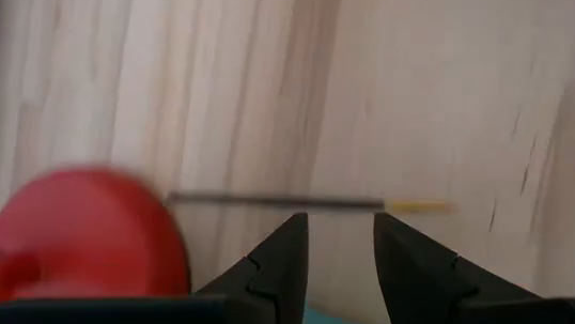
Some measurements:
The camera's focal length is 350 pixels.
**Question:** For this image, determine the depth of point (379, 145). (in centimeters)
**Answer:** 17.4

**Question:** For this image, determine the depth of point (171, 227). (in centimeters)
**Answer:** 21.2

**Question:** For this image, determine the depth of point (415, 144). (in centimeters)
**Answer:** 16.8

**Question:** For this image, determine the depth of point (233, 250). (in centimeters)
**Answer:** 20.1

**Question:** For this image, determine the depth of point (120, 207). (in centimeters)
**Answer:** 20.4

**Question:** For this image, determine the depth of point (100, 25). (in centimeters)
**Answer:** 24.2

